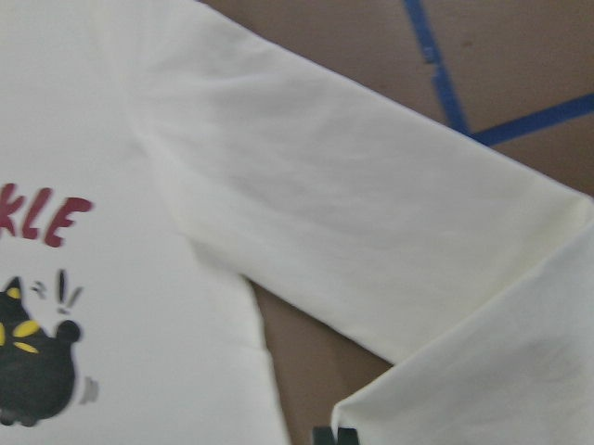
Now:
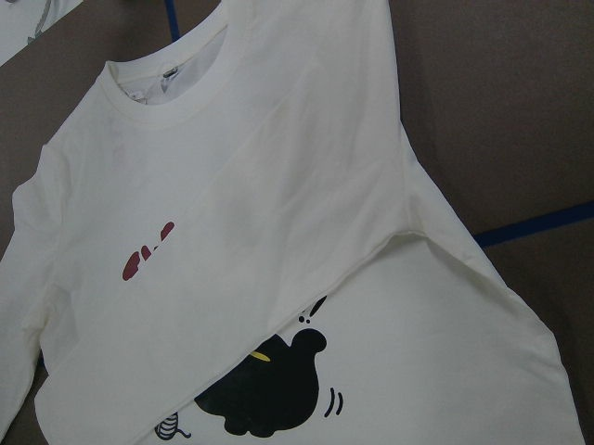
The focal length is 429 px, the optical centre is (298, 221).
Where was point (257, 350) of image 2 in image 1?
[25, 342]
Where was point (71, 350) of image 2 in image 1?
out of view
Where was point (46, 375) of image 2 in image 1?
out of view
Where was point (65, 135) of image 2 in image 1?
out of view
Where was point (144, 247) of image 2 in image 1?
out of view
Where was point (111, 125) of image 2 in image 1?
out of view
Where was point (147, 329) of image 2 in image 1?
out of view
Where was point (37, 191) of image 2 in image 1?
out of view
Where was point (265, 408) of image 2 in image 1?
[33, 397]
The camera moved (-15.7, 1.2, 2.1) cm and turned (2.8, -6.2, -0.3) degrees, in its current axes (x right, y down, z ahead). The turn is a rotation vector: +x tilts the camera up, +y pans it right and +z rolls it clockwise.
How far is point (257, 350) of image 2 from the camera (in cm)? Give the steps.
Same point in image 1: (25, 342)
Lens distortion: small
Without the rotation = (25, 342) rotated by (-2.8, 6.2, 0.3) degrees = (82, 356)
Shift in x = 82 − 257 = -175 px
Pixels from centre = 82 − 298 = -216 px
Depth = (focal length × move right − pixels from centre × move ahead) ÷ shift = (429 × (-15.7) − (-216) × 2.1) ÷ (-175) = (-6735.3 − (-453.6)) ÷ (-175) = -6281.7 ÷ (-175) = 35.9 cm
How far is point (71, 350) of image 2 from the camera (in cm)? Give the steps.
Same point in image 1: out of view, so can't triangulate
Estimated depth ≈ 45.7 cm
